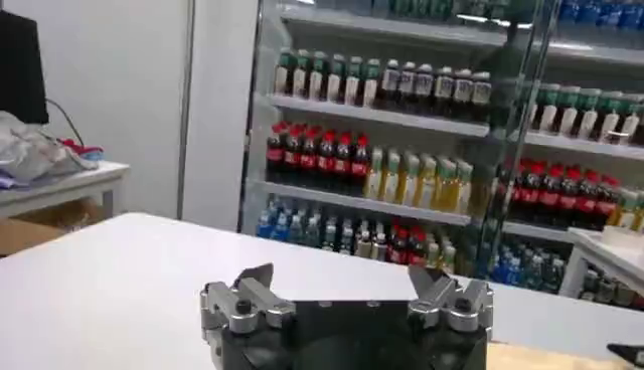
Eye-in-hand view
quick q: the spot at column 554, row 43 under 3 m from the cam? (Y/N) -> Y
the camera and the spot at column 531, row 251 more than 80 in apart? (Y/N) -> N
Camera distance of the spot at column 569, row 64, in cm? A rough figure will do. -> ~137 cm
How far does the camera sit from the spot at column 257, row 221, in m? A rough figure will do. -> ~1.50 m
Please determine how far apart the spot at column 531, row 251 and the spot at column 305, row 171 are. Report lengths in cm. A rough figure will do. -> ~103 cm
